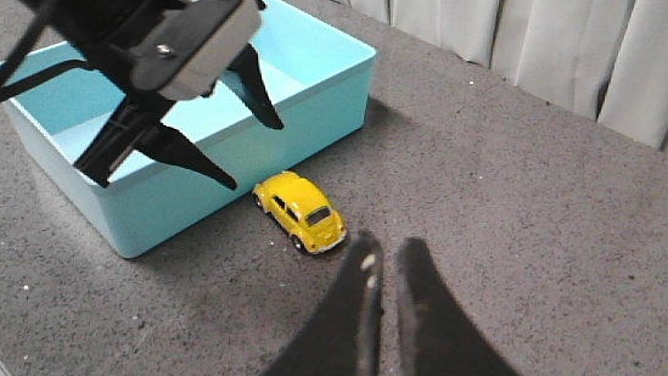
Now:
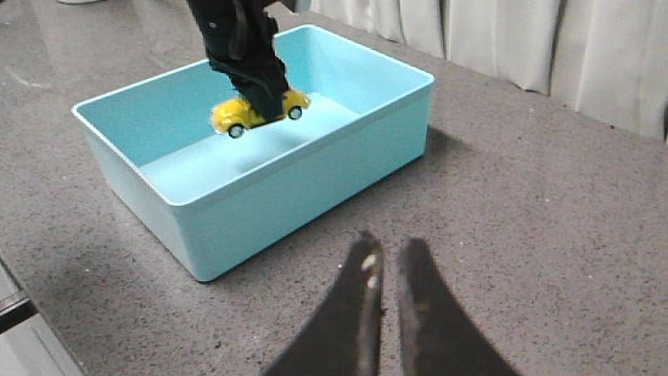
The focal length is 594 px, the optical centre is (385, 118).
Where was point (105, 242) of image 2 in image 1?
[22, 213]
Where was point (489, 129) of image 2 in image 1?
[429, 102]
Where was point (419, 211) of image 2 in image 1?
[354, 186]
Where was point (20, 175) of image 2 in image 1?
out of view
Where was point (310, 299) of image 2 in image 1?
[240, 278]
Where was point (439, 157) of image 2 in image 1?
[378, 130]
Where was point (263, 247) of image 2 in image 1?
[192, 222]
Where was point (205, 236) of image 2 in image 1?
[128, 214]
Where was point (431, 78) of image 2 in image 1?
[374, 51]
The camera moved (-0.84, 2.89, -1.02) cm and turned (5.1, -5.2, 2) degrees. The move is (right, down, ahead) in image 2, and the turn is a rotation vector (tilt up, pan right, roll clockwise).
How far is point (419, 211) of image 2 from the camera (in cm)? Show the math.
Same point in image 1: (354, 186)
Lens distortion: small
Corrected for the turn = (354, 186) rotated by (-5.1, 5.2, -2) degrees = (411, 240)
Disparity in y = 240 − 211 = 29 px
Pixels from centre = 240 − 118 = 122 px
Depth = (focal length × move down − pixels from centre × move ahead) / disparity = (594 × 2.89 − 122 × (-1.02)) / 29 = (1716.66 − (-124.44)) / 29 = 1841.1 / 29 = 63.5 cm
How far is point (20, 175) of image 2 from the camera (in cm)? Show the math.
Same point in image 1: out of view, so can't triangulate
Depth by eye ≈ 69.6 cm
